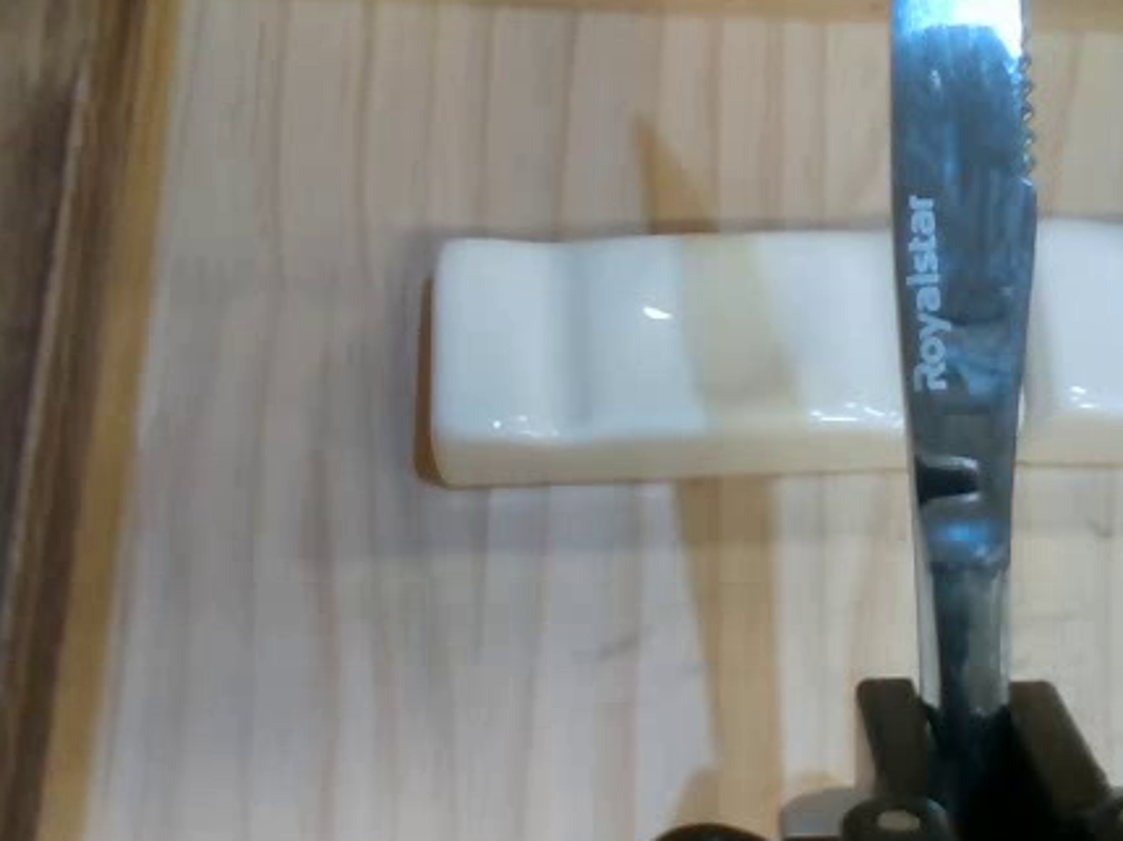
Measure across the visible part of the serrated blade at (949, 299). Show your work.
Actual size ≈ 1.3 cm
Edge pixels: (900, 300), (1028, 299)
Size in pixels = √((1028 − 900)² + (300 − 299)²) = 128 px
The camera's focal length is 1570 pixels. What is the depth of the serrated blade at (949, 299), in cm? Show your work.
Depth = focal length × actual size / size in pixels = 1570 × 1.3 / 128 = 15.9 cm
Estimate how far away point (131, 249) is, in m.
0.30
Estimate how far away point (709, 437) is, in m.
0.28
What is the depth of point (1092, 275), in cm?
28.8
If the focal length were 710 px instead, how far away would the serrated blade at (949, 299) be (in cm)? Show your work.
Depth = focal length × actual size / size in pixels = 710 × 1.3 / 128 = 7.2 cm
